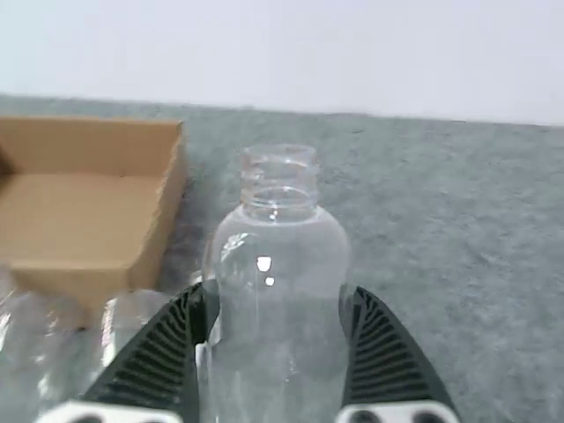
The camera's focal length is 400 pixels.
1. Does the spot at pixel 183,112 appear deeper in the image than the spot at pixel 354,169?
Yes
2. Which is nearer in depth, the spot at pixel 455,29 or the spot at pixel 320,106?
spot at pixel 455,29
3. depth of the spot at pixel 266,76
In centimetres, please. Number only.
45.5
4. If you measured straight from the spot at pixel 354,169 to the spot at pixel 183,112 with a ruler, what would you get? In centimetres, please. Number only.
21.7
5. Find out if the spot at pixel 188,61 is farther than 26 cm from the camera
Yes
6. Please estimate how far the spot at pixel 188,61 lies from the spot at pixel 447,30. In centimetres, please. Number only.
28.3
